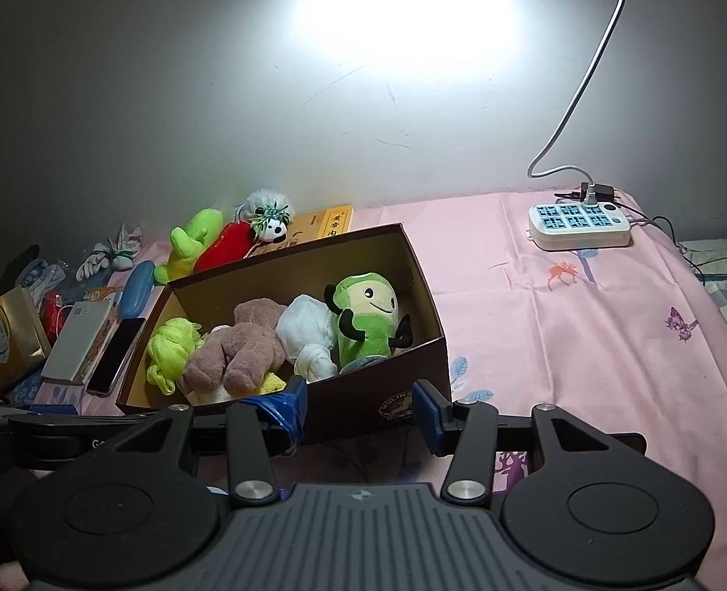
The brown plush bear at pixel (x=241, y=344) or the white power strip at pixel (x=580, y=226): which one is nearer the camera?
brown plush bear
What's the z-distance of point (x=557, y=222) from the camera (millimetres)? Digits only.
493
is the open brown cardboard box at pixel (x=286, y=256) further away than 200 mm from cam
Yes.
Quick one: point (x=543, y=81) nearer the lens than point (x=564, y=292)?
No.
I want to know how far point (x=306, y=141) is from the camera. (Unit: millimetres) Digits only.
640
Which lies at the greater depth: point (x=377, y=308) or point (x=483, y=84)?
point (x=483, y=84)
